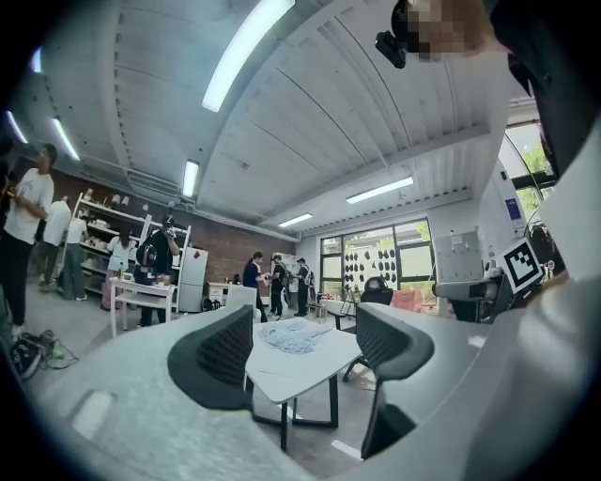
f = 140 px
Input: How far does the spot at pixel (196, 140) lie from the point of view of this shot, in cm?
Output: I'd say 163.4 centimeters.
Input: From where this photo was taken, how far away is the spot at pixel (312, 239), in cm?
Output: Somewhere near 541.9 centimeters.
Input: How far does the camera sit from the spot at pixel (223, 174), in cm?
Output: Its depth is about 243.3 centimeters.
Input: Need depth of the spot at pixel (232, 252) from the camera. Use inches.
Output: Depth: 160.5 inches.
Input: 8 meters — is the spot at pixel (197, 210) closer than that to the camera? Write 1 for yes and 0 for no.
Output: 1
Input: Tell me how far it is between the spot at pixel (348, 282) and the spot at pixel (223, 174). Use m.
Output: ~4.401 meters
